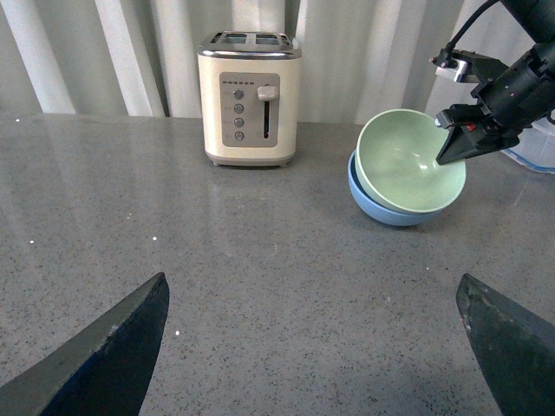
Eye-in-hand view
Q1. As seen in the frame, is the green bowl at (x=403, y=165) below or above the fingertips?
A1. above

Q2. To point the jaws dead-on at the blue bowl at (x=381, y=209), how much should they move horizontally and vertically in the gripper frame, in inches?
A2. right by 4.7, down by 5.5

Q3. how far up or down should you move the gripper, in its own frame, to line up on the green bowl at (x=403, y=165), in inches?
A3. down by 4.5

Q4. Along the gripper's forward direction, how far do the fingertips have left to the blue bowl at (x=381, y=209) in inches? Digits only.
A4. 11.5

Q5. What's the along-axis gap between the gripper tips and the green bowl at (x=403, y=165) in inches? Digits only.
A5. 14.7

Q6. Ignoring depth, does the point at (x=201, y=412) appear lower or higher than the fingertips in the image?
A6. lower

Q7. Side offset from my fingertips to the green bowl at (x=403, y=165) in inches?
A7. right by 6.6

